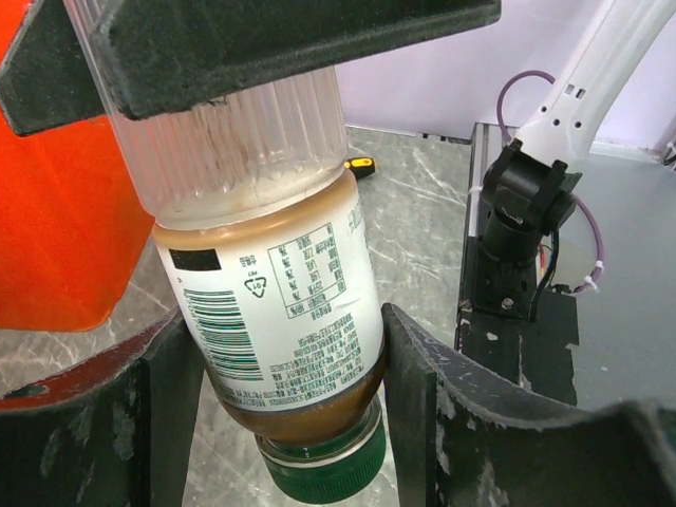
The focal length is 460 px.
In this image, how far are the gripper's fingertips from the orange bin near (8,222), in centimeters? The gap is 32.3 cm.
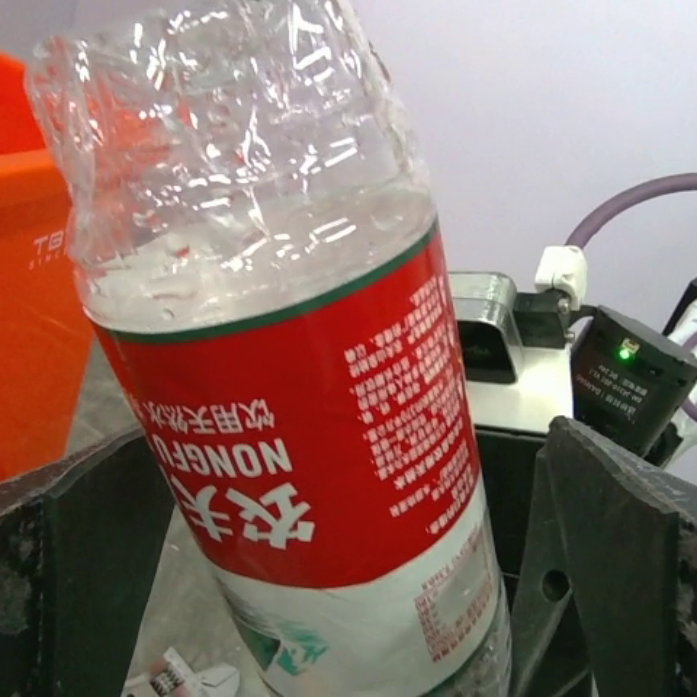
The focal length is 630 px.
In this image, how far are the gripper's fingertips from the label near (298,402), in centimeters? The gap is 6.0 cm.
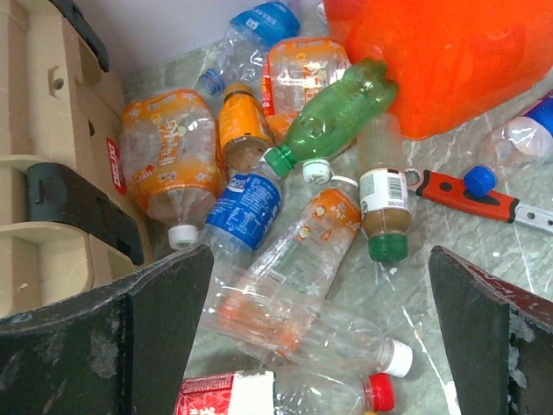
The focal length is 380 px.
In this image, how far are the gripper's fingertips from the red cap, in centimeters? The gap is 23.8 cm.
